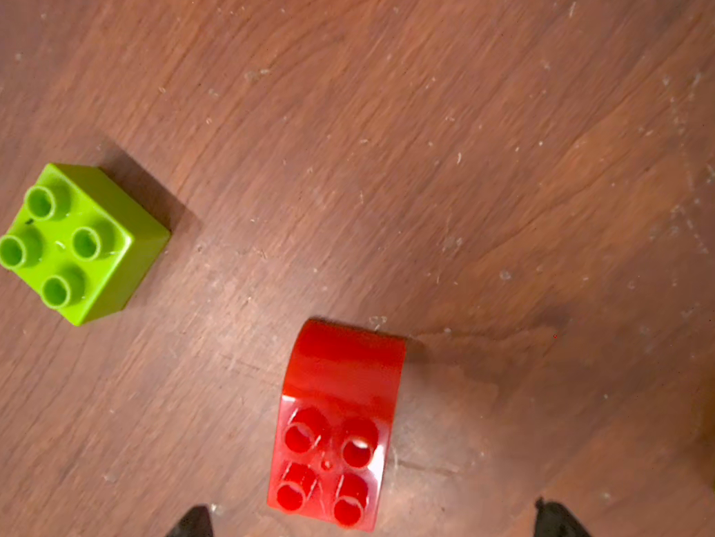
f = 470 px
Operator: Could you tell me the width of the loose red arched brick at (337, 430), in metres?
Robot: 0.031 m
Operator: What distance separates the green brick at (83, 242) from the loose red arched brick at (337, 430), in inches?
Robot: 3.3 in
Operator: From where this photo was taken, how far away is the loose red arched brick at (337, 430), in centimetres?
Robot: 12.5 cm
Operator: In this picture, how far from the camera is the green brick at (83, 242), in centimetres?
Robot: 12.6 cm
